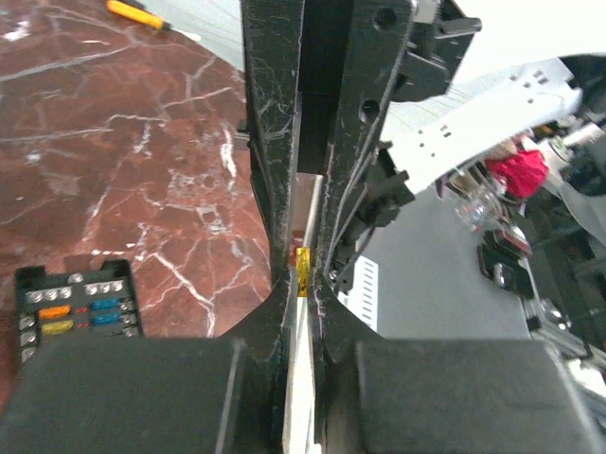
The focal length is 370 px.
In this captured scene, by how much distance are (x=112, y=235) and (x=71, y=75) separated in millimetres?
223

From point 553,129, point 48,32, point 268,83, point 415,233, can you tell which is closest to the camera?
point 268,83

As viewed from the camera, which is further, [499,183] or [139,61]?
[499,183]

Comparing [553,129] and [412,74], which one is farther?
[553,129]

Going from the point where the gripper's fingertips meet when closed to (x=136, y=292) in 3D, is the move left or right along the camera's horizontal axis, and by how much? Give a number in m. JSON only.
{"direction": "left", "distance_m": 0.154}

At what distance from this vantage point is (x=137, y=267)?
36.8 centimetres

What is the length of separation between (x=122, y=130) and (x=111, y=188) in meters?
0.089

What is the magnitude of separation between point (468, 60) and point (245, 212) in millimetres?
303

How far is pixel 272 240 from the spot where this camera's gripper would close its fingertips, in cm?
1.4

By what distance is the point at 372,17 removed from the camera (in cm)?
13.1

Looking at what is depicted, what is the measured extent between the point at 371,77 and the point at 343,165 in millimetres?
35

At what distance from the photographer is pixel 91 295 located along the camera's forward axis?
30.8 centimetres

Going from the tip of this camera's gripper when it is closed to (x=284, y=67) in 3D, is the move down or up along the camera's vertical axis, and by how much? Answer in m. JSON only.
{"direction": "up", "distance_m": 0.078}

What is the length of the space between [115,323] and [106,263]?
0.056 m

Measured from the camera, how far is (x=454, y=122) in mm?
416

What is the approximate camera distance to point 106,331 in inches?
11.84

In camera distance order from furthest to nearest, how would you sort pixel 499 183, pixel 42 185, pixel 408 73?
pixel 499 183, pixel 42 185, pixel 408 73

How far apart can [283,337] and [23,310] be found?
28.9cm

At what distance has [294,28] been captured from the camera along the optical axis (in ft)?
0.436

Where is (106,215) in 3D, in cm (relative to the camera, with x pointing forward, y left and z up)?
(37.7, 20.3, 1.3)

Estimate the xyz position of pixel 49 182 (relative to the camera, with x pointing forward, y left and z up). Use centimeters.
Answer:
(36.3, 25.2, 4.6)

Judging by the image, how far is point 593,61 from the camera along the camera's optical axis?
35.6cm

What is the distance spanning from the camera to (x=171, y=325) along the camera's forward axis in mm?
356

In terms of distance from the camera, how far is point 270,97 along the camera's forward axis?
0.143 meters

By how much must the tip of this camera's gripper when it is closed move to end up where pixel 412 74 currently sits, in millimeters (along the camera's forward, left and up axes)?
(86, -76, 117)

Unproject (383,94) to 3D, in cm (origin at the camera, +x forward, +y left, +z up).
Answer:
(14.3, -3.1, 5.2)
